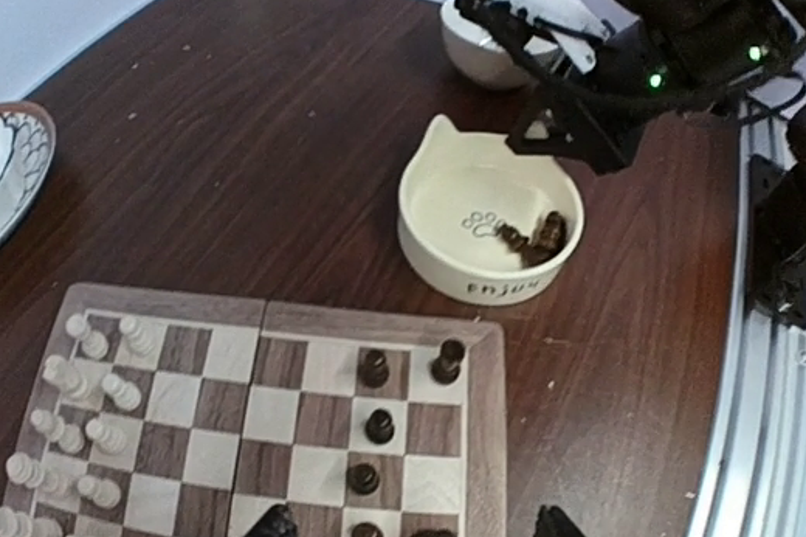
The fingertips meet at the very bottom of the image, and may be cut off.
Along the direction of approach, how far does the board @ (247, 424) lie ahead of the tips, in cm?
14.0
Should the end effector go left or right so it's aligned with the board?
left
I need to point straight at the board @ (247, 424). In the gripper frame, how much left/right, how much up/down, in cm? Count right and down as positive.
[-9.1, 10.1]
